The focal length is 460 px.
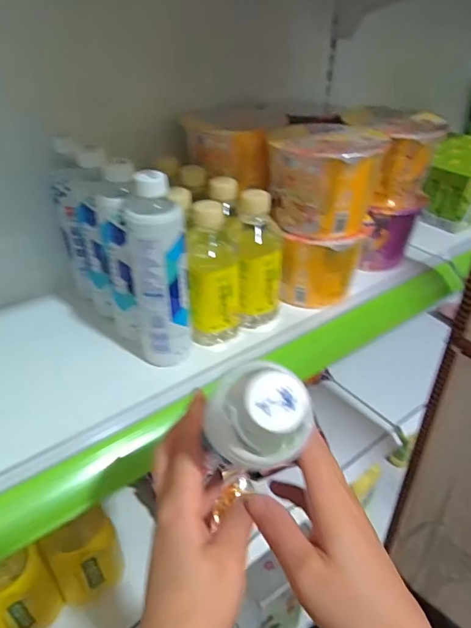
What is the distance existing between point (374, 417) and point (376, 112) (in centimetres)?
60.7

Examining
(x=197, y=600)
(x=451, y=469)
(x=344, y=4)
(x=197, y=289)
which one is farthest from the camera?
(x=451, y=469)

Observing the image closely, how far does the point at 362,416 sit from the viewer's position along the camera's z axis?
0.980 metres

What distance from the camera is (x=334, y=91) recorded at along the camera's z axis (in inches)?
32.70

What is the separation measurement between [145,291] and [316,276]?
23.8 centimetres

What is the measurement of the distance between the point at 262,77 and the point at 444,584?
1.108m

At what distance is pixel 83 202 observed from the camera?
51.1cm

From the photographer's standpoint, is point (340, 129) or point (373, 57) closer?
point (340, 129)

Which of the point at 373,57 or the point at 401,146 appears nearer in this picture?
the point at 401,146

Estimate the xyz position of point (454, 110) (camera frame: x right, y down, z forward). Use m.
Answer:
(0.534, -0.496, 1.114)

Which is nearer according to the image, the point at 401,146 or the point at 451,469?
the point at 401,146

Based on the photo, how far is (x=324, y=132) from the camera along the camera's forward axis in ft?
1.936

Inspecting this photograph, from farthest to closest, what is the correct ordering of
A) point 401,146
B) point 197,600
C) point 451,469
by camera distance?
point 451,469 → point 401,146 → point 197,600

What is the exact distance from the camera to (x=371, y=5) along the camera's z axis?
72.4cm

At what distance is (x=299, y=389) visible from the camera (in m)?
0.222

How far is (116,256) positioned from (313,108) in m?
0.561

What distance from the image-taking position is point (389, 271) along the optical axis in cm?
70.9

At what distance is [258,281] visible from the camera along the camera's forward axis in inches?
21.89

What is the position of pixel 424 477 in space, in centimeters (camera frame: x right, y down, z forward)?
(37.4, 32.4, 90.6)

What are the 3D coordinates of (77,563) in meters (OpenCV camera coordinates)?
(-0.216, 0.340, 0.624)

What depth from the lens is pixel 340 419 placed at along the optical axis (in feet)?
3.261

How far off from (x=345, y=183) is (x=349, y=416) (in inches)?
23.93

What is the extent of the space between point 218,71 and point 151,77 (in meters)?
0.144
